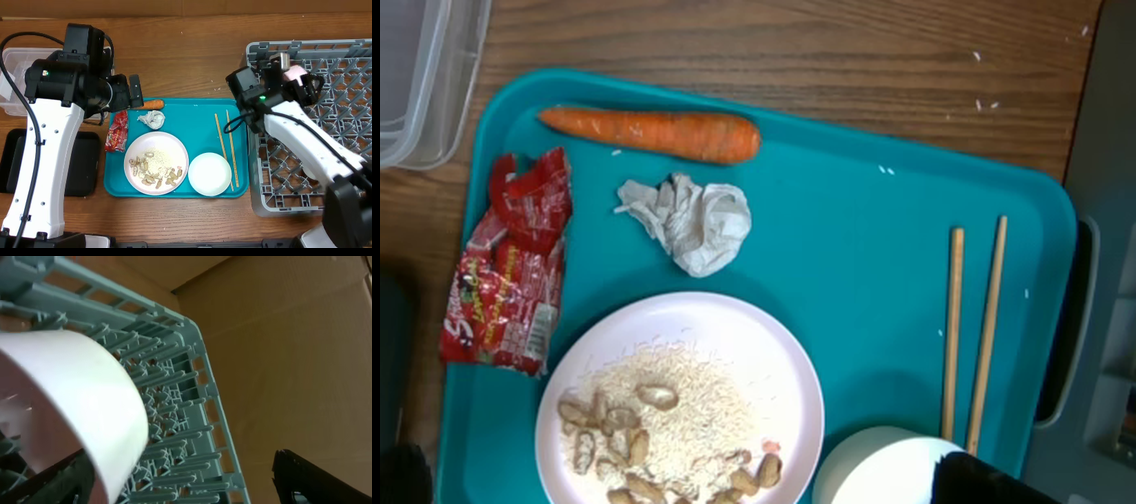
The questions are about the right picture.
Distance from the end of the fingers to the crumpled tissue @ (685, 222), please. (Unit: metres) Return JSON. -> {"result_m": 0.221}
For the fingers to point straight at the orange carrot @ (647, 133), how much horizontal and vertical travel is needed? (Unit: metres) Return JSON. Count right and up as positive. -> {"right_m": -0.020, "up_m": 0.017}
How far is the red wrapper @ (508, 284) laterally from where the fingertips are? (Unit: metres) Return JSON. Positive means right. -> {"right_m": -0.099}
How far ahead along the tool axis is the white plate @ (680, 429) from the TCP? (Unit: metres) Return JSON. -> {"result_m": 0.193}
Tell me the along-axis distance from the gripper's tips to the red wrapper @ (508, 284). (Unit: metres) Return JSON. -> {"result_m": 0.199}
